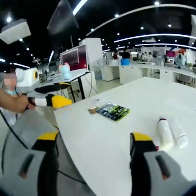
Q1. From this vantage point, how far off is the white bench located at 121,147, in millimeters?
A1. 236 millimeters.

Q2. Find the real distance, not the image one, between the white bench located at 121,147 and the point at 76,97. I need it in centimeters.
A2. 208.8 centimeters.

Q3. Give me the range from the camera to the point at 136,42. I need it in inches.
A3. 179.0 inches.

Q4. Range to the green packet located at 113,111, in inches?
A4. 16.8 inches.

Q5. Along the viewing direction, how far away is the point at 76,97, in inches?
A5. 87.3 inches.

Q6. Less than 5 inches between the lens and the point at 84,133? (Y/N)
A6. N.

